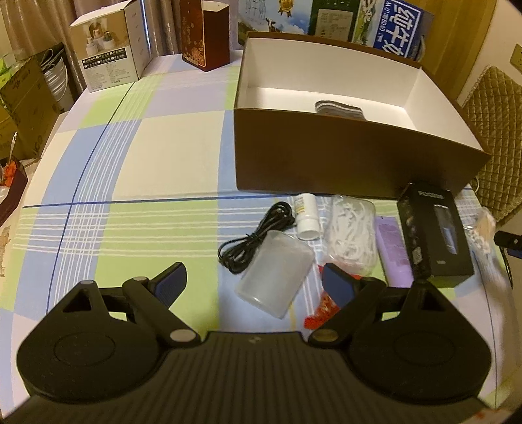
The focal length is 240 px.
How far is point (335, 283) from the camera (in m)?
0.121
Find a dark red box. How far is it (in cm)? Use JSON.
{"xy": [206, 33], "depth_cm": 38.2}
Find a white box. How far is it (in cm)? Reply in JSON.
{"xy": [111, 55], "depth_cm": 37.2}
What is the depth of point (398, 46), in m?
0.374
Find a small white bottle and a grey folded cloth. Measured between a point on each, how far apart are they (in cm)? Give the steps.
Small white bottle: pixel (307, 215), depth ~ 25.8 cm
Grey folded cloth: pixel (339, 109), depth ~ 36.2 cm
Offset across the image ~ 19.0 cm
Depth offset = 36.2 - 25.8 = 10.4 cm
Total distance = sqrt(offset across the image**2 + depth offset**2) = sqrt(19.0**2 + 10.4**2) = 21.7 cm
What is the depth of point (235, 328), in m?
0.213
